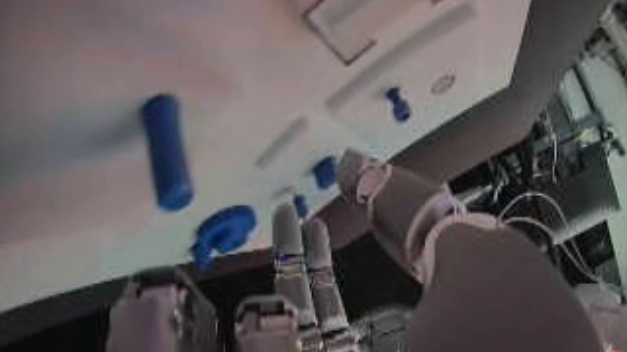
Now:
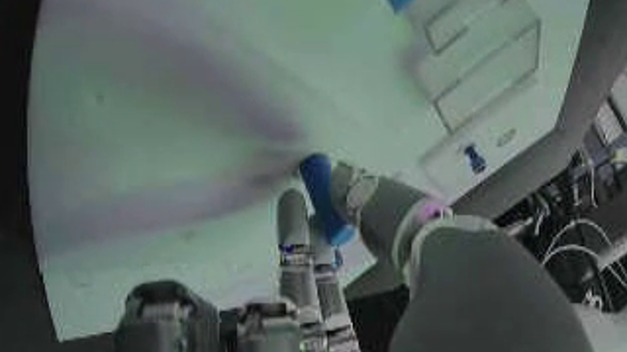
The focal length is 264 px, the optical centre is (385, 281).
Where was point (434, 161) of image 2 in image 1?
[345, 103]
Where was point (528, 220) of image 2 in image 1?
[487, 186]
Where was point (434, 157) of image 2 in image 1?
[345, 99]
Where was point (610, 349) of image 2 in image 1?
hidden
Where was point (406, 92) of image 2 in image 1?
[281, 13]
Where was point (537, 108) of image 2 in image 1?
[482, 54]
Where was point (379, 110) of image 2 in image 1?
[245, 37]
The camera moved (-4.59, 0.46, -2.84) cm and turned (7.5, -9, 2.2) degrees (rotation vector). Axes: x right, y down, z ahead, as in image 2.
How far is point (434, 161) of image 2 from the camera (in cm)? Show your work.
Match in image 1: (345, 103)
Lens distortion: too large to triangulate
Estimated depth ≈ 20.9 cm
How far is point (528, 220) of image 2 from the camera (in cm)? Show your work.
Match in image 1: (487, 186)
Lens distortion: too large to triangulate
Estimated depth ≈ 150.6 cm
